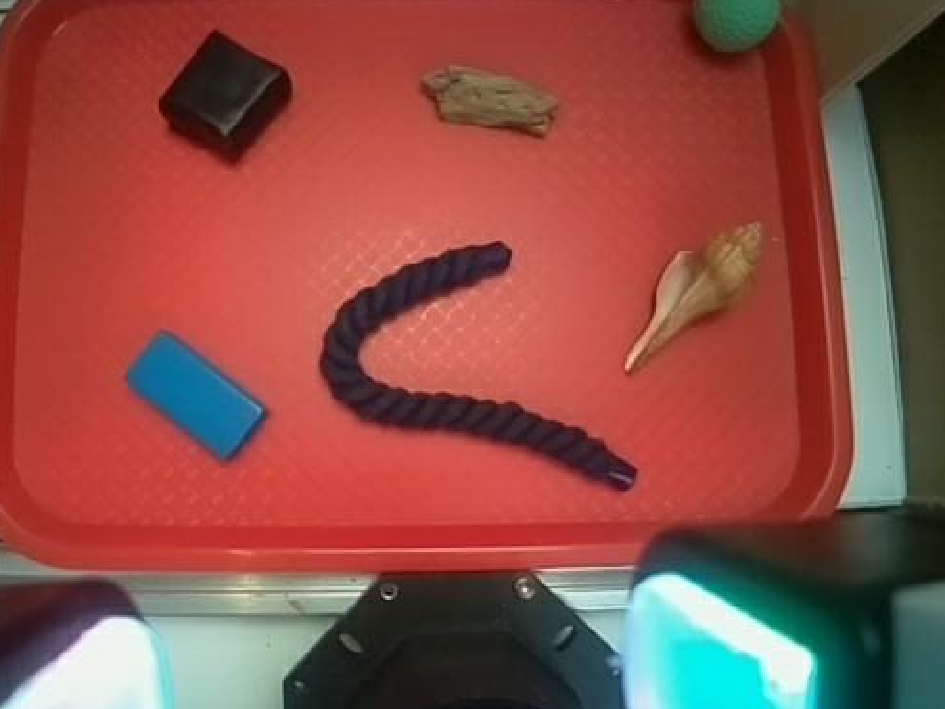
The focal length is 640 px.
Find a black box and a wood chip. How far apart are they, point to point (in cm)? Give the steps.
Black box: pixel (229, 94), depth ≈ 27.7 cm
Wood chip: pixel (489, 98), depth ≈ 29.0 cm
Offset across the image ≈ 11.8 cm
Depth offset = 29.0 − 27.7 = 1.3 cm
Total distance = √(offset across the image² + depth offset²) = √(11.8² + 1.3²) = 11.9 cm
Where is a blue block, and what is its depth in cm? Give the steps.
Position in the image: (196, 393)
Edges: (143, 353), (247, 437)
Size in pixels = √((247 − 143)² + (437 − 353)²) = 134 px
Actual size ≈ 6.0 cm
Depth = focal length × actual size / size in pixels = 640 × 6.0 / 134 = 28.7 cm
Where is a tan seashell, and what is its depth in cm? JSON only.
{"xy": [698, 286], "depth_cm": 28.3}
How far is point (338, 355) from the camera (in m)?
0.28
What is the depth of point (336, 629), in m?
0.27
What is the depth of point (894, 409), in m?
0.30
